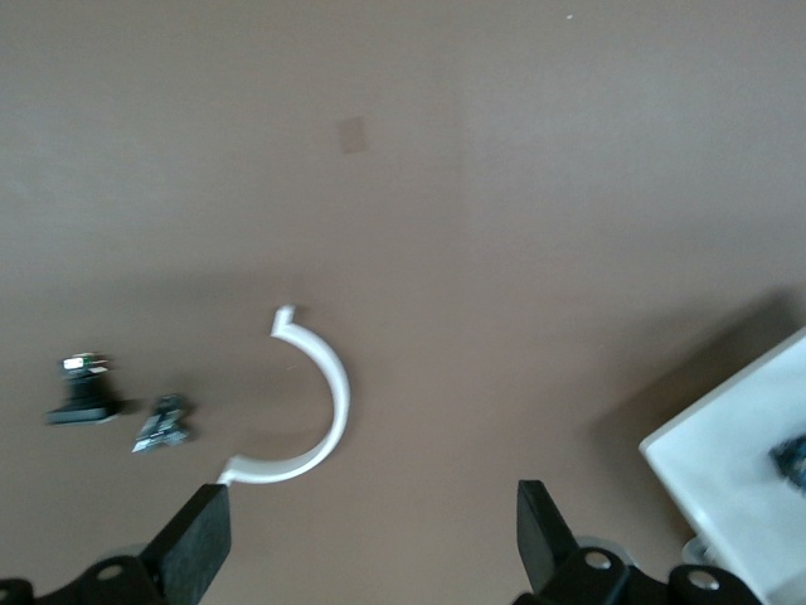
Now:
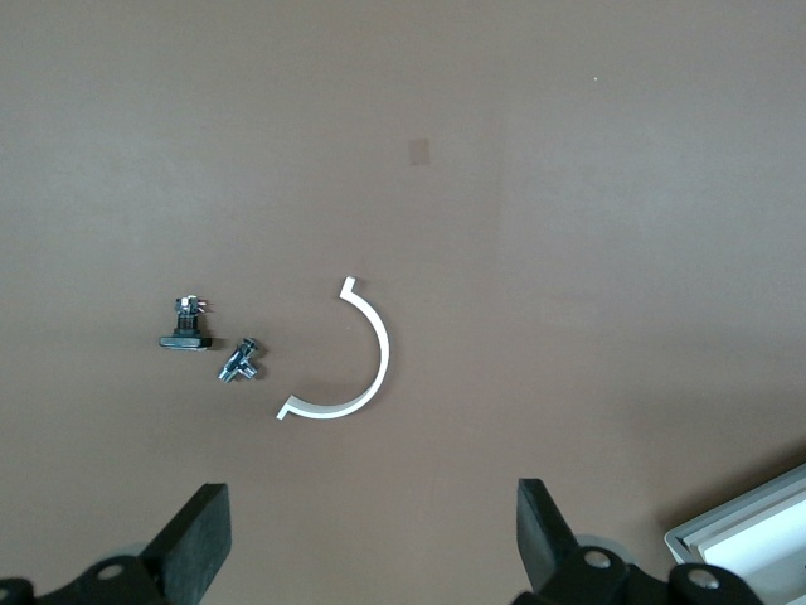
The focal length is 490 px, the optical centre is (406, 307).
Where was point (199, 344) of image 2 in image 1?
[102, 414]
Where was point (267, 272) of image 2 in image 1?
[177, 312]
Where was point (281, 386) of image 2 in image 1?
[219, 446]
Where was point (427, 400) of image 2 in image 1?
[400, 439]
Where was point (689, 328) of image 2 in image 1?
[698, 316]
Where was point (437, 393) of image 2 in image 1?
[411, 430]
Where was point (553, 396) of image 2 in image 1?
[548, 414]
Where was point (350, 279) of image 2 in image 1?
[285, 309]
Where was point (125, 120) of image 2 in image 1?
out of view
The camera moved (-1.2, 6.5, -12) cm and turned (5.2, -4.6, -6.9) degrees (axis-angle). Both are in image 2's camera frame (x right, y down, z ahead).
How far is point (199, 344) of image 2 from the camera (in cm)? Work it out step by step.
Match in image 1: (102, 414)
Lens distortion: small
With the camera's turn undone = (102, 414) rotated by (-5.2, 4.6, 6.9) degrees = (136, 421)
Parallax in y = 421 - 344 = 77 px
Pixels from centre = 421 - 307 = 114 px
Depth = (focal length * move down - pixels from centre * move ahead) / parallax = (490 * 6.5 - 114 * (-12)) / 77 = (3185 - (-1368)) / 77 = 4553 / 77 = 59.1 cm
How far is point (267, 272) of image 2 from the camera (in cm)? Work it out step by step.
Match in image 1: (177, 312)
Lens distortion: small
With the camera's turn undone = (177, 312) rotated by (-5.2, 4.6, 6.9) degrees = (221, 331)
Parallax in y = 331 - 272 = 59 px
Pixels from centre = 331 - 307 = 24 px
Depth = (focal length * move down - pixels from centre * move ahead) / parallax = (490 * 6.5 - 24 * (-12)) / 59 = (3185 - (-288)) / 59 = 3473 / 59 = 58.9 cm
